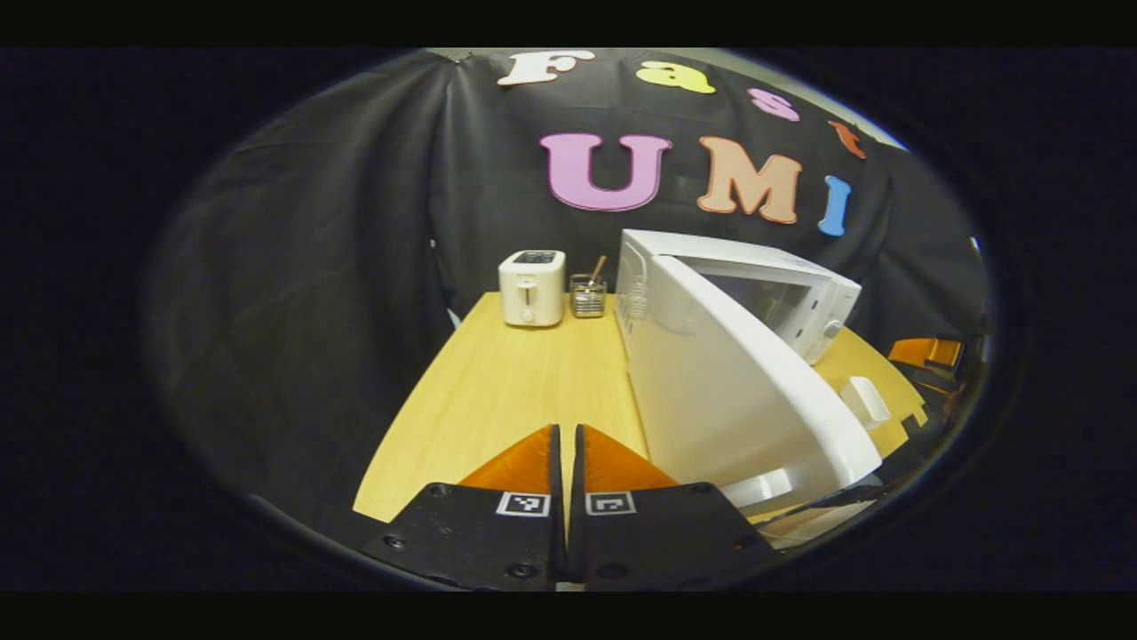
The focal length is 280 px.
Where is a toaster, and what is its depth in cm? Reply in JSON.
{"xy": [532, 287], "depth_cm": 53.4}
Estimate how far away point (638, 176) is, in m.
0.61
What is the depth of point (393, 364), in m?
0.60
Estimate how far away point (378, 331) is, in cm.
54.9
